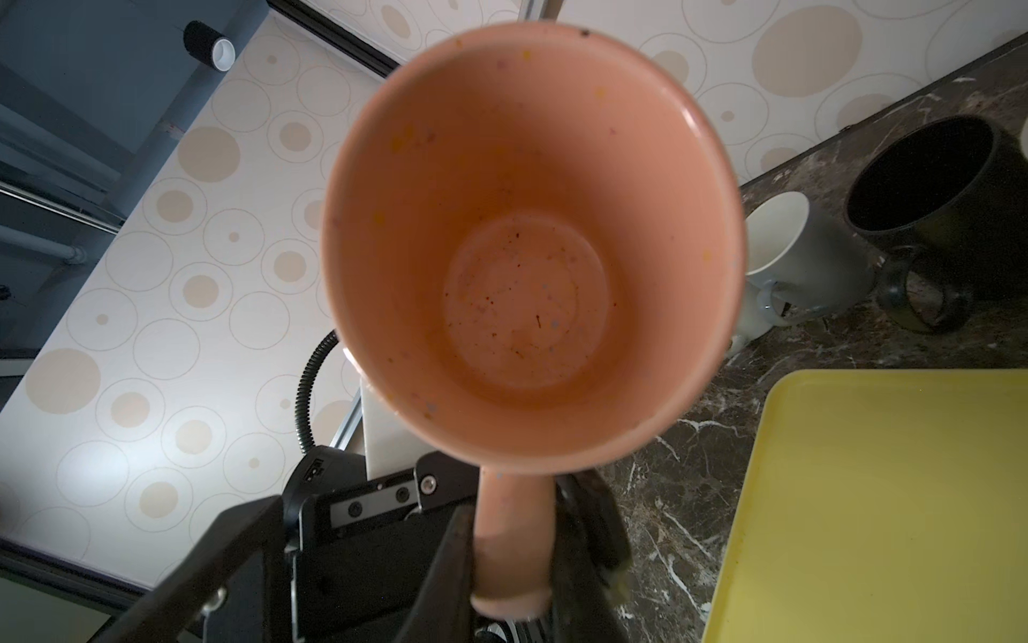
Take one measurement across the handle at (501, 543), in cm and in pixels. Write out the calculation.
Physical span ≈ 1.8 cm
Edges: (473, 542), (553, 547)
Apparent span = √((553 - 473)² + (547 - 542)²) = 80 px
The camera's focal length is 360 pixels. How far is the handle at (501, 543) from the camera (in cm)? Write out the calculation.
Distance = focal length × physical span / apparent span = 360 × 1.8 / 80 = 8.1 cm
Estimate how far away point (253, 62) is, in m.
0.727
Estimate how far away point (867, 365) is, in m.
0.306
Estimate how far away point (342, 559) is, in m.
0.142
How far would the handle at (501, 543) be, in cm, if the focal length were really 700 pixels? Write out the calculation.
Distance = focal length × physical span / apparent span = 700 × 1.8 / 80 = 15.8 cm
